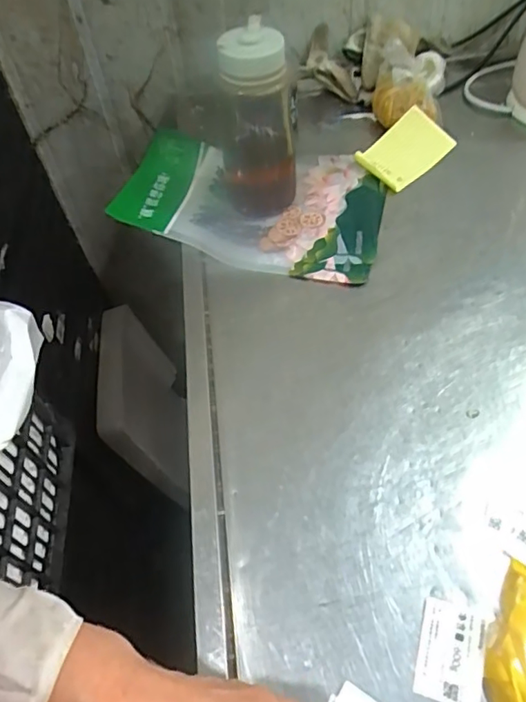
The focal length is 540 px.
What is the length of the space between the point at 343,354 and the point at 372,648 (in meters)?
0.25

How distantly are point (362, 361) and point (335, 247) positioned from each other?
0.503 ft

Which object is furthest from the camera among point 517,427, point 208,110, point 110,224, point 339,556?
point 110,224

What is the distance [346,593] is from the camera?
1.281 feet

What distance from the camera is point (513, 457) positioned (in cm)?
44.1

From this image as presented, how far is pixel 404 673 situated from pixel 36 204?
28.26 inches

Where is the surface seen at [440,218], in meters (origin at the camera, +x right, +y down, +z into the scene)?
(0.206, -0.154, 0.626)

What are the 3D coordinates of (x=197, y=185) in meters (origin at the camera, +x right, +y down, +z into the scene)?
(-0.080, -0.200, 0.649)

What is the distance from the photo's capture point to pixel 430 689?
1.150 ft

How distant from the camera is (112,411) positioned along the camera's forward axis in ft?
3.14

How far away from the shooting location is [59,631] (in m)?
0.28

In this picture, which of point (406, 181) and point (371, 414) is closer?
point (371, 414)

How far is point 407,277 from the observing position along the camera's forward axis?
57.4cm

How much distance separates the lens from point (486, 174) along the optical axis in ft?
2.20

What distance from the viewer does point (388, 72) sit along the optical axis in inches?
27.57

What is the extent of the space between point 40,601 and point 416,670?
24.5 cm

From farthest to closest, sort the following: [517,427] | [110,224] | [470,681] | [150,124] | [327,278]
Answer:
[110,224] > [150,124] > [327,278] > [517,427] > [470,681]

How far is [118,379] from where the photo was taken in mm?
1017

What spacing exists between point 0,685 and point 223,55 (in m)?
0.51

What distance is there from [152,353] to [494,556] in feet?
2.73

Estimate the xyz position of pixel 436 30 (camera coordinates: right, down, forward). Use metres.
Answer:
(0.261, -0.483, 0.809)

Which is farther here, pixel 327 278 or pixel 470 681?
pixel 327 278
